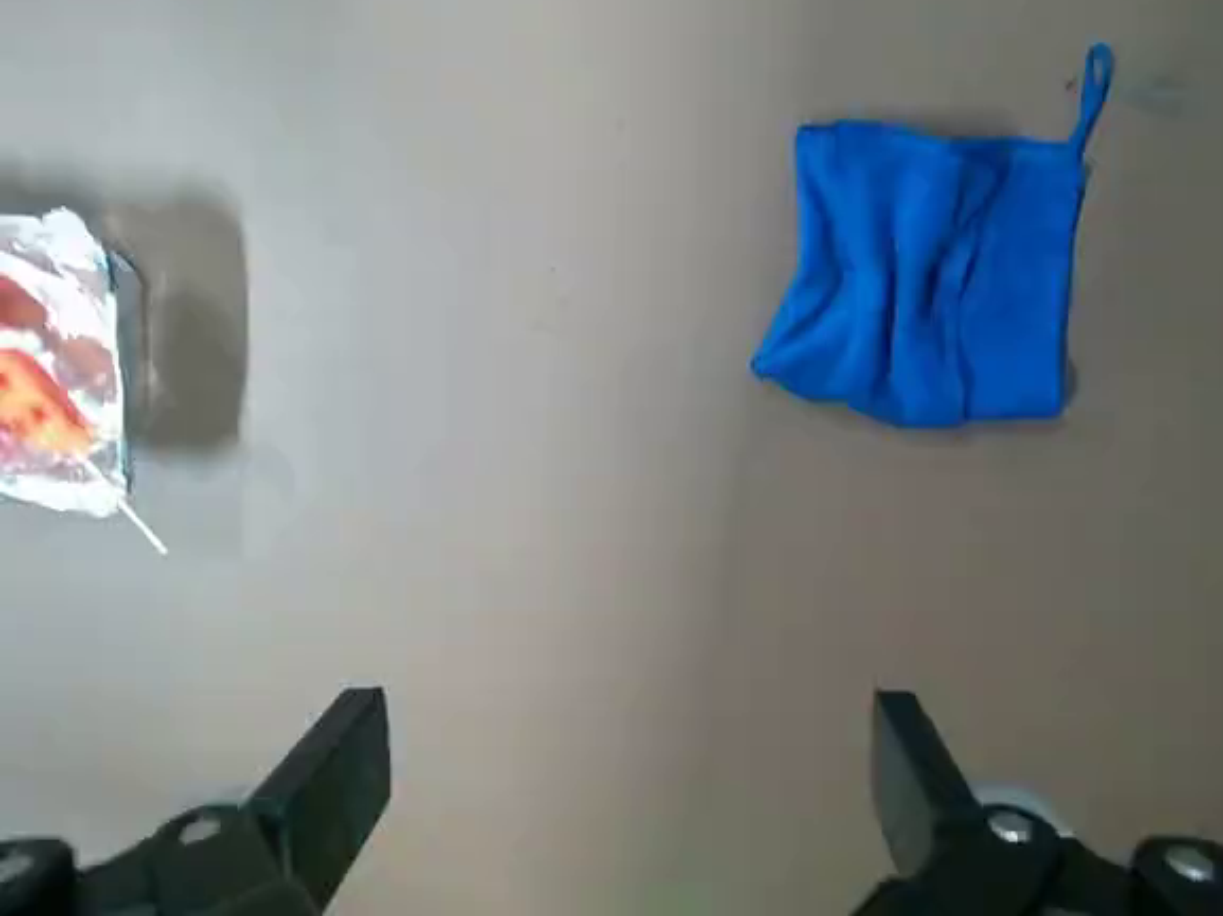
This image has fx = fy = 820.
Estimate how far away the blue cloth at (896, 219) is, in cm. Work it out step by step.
Real size ≈ 14.3 cm
Edges: (799, 205), (1074, 245)
Apparent size = √((1074 − 799)² + (245 − 205)²) = 278 px
Depth = focal length × real size ÷ apparent size = 820 × 14.3 ÷ 278 = 42.2 cm
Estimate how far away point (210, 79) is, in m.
0.41
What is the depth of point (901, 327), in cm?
42.2
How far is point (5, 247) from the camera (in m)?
0.42
